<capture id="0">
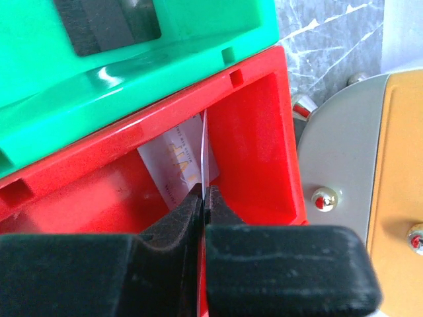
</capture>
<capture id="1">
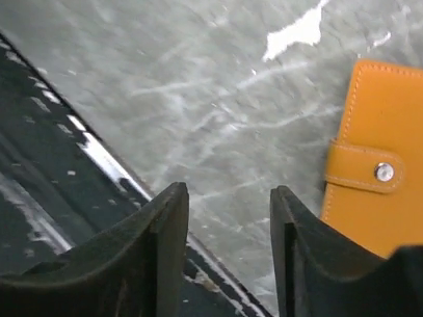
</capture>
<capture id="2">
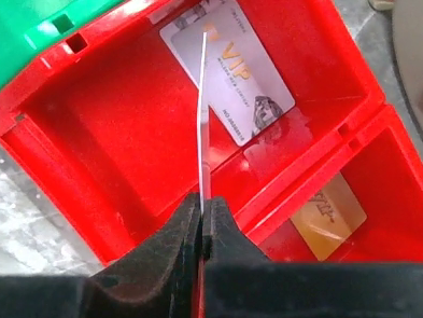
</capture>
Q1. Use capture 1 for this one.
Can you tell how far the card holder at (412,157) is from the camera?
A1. about 20 centimetres

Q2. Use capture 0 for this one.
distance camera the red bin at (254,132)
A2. about 16 centimetres

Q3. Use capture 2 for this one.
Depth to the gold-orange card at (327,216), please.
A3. about 31 centimetres

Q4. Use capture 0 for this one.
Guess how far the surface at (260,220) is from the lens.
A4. about 18 centimetres

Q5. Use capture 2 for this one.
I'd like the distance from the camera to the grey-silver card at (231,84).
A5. about 28 centimetres

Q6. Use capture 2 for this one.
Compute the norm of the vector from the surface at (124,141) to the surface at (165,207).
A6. about 5 centimetres

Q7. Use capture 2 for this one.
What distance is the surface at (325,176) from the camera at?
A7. about 22 centimetres

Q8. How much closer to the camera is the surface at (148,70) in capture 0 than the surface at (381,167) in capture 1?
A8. 10 centimetres

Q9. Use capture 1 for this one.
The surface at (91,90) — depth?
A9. about 25 centimetres

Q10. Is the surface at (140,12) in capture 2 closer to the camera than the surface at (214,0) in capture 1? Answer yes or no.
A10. yes

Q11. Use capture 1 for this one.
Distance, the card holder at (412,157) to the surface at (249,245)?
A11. about 11 centimetres

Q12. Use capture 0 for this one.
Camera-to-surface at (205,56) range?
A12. about 10 centimetres

